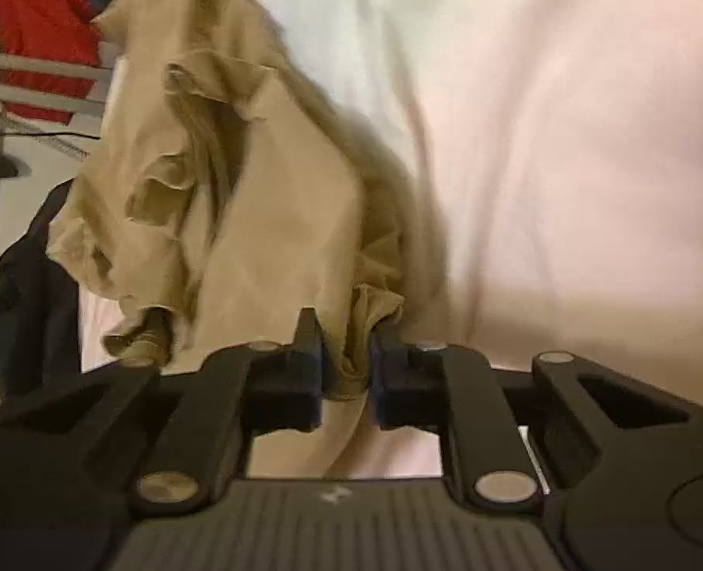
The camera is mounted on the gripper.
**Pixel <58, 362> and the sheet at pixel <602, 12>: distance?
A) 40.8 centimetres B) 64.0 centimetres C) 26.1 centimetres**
B)

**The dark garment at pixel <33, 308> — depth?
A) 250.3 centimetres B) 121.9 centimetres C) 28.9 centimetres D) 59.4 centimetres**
D)

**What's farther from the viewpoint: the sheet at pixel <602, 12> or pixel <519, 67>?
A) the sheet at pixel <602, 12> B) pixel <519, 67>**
B)

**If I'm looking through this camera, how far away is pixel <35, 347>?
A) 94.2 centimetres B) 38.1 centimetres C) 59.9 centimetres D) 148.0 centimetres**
C)

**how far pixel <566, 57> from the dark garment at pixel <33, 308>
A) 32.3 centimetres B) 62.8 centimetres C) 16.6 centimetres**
B)

